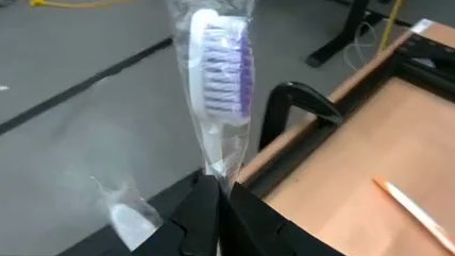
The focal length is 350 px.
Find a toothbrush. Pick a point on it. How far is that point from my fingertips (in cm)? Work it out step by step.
Where the fingertips would meet: at (214, 191), depth ≈ 11.0 cm
Toothbrush: at (220, 62), depth ≈ 9.0 cm
Ahead = object depth - fingertip depth = 9.0 - 11.0 = -2.0 cm
Right of the fingertips ≈ 0.0 cm
Down from the fingertips ≈ -3.7 cm
Straight-line distance = sqrt(ahead^2 + right^2 + down^2) = sqrt((-2.0)^2 + 0.0^2 + (-3.7)^2) = 4.2 cm
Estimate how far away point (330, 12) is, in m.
2.30
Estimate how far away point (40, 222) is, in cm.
125.1
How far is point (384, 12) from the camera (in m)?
2.27
